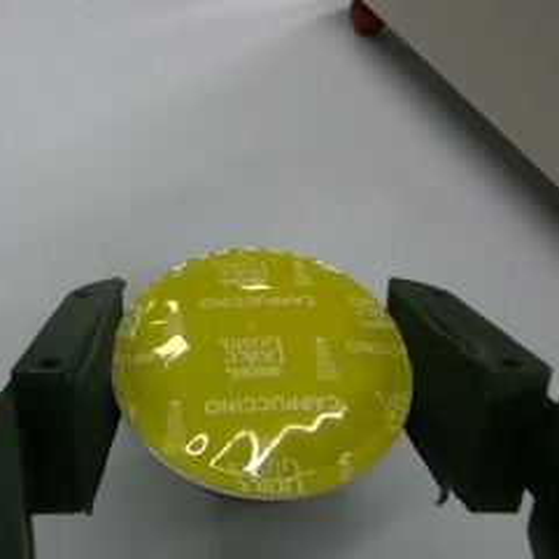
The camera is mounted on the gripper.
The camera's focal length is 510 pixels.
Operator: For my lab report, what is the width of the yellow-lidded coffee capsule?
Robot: 2.0 in
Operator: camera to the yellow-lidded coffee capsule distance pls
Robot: 3.4 in
